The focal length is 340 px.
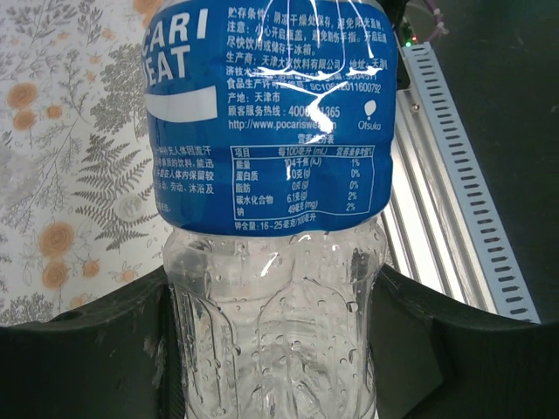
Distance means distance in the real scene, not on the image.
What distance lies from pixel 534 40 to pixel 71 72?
0.639 metres

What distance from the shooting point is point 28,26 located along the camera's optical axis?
0.492 metres

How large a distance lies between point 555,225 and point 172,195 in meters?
0.460

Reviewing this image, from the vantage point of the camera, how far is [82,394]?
0.062 metres

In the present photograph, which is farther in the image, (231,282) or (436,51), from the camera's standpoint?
(436,51)

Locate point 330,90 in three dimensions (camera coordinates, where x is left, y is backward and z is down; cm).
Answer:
(-1.1, -6.6, -2.3)

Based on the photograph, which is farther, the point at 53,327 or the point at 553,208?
the point at 553,208

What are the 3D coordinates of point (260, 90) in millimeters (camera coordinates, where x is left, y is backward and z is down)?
(3, -63, -22)

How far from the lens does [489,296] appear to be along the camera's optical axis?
361mm

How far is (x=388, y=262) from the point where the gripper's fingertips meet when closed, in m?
0.258

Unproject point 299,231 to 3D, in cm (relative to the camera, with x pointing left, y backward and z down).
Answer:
(-0.5, -7.3, 0.5)

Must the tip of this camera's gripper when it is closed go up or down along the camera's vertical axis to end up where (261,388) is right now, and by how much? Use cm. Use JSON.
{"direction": "down", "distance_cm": 2.5}

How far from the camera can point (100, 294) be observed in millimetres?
367

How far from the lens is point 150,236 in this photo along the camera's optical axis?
387mm

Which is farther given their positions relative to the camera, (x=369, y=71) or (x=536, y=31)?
(x=536, y=31)

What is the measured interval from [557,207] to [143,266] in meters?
0.477

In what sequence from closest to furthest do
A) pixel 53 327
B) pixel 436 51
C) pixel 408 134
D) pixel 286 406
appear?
1. pixel 53 327
2. pixel 286 406
3. pixel 408 134
4. pixel 436 51

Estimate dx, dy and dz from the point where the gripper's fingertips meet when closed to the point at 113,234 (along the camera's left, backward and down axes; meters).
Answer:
(0.187, -0.239, 0.009)

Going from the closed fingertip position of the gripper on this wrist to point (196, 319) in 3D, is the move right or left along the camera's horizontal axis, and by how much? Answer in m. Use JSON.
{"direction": "left", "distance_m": 0.021}

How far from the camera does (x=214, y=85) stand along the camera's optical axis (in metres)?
0.064

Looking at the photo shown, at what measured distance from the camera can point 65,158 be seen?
42.1 centimetres

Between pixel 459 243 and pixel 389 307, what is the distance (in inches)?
13.20

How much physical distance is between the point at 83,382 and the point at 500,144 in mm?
488

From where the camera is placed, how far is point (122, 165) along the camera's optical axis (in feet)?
1.367

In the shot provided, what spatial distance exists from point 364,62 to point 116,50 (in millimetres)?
512

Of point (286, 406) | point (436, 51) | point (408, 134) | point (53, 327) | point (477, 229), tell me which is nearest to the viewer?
point (53, 327)

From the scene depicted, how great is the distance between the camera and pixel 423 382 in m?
0.072
